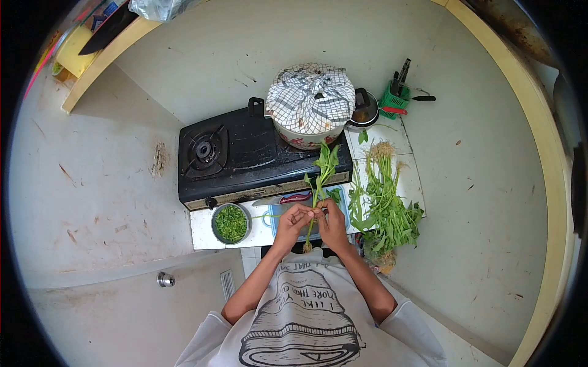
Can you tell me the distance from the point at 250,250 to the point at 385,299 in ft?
4.497

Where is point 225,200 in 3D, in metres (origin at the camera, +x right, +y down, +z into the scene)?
(-0.286, 0.039, 0.706)

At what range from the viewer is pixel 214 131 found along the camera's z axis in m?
0.669

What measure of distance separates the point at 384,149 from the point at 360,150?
11.2 centimetres

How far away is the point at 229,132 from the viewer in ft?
2.294

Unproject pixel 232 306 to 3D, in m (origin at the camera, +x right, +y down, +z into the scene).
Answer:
(-0.164, 0.287, 0.382)

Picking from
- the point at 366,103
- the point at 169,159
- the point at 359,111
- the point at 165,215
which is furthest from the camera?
the point at 359,111

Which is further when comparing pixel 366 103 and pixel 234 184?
pixel 234 184

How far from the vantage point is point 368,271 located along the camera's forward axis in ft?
1.391

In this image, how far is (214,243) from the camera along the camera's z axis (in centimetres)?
73.0

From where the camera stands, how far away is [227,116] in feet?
2.399

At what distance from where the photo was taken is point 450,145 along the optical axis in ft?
1.663

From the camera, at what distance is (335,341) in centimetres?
20.9

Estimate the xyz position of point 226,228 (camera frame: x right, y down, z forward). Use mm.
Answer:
(-285, 153, 701)

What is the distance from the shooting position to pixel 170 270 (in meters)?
0.650

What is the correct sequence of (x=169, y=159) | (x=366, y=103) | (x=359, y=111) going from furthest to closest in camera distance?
(x=359, y=111), (x=169, y=159), (x=366, y=103)

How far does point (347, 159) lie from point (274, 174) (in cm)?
26.8

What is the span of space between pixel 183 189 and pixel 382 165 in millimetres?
839

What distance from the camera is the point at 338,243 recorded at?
446mm

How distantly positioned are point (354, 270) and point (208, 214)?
0.644 meters

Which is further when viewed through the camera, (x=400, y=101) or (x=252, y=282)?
(x=400, y=101)

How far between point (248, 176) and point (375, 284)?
536mm

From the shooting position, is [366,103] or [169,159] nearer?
[366,103]
